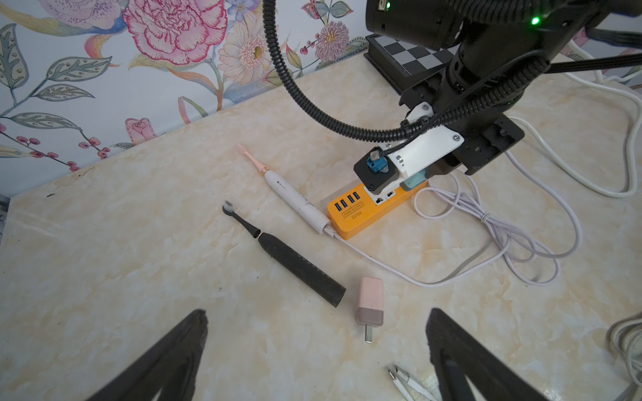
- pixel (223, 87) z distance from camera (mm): 470
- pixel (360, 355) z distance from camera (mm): 257
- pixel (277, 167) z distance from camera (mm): 389
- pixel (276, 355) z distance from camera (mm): 263
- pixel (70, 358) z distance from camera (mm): 275
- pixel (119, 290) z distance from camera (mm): 309
